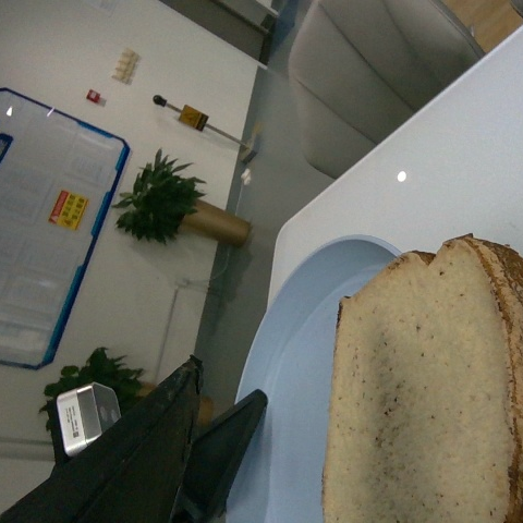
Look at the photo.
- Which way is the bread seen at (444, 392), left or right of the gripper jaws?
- right
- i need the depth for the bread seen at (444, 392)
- approximately 11.1 cm
